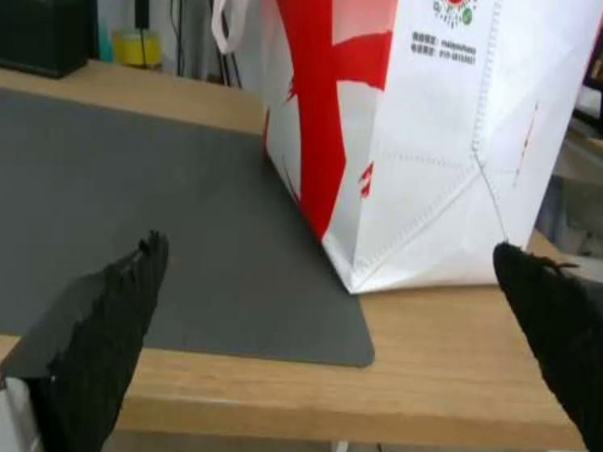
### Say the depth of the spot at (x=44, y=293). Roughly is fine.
approx. 31 centimeters

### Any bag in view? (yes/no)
yes

